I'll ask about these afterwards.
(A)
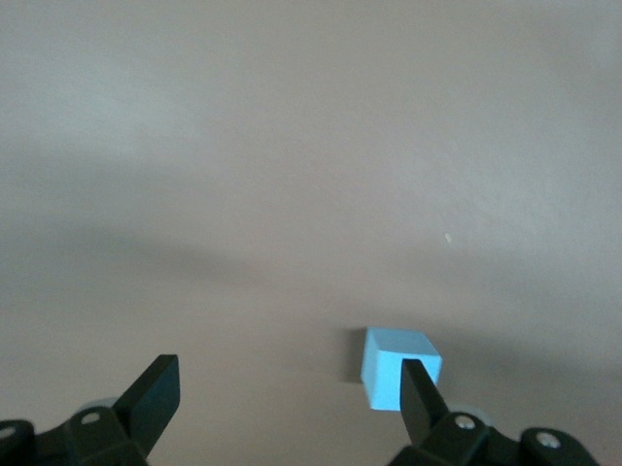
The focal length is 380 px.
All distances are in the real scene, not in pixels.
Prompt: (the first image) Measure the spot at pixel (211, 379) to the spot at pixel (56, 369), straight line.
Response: About 16.9 centimeters apart.

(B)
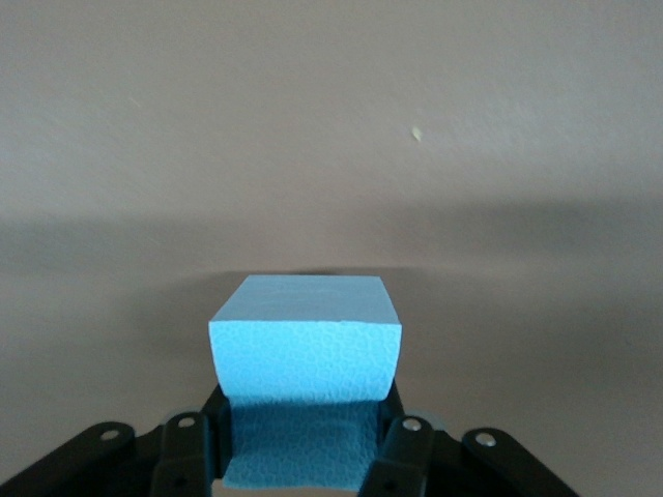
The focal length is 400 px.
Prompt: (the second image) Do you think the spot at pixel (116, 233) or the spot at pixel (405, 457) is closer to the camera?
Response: The spot at pixel (405, 457) is closer.

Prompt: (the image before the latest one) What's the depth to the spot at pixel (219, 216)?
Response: Roughly 38.6 centimeters.

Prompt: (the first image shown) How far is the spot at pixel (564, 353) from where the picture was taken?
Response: Estimated at 40.4 centimeters.

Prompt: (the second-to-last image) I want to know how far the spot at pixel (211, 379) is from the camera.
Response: The camera is 40.8 centimeters from the spot at pixel (211, 379).

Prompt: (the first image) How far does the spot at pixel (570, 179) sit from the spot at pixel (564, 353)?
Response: roughly 18.7 centimeters

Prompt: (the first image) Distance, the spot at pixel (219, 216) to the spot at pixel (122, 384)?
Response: ~21.5 centimeters

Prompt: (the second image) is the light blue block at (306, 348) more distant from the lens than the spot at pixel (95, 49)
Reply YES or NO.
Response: NO

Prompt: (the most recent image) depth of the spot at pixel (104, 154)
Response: Approximately 20.1 centimeters.

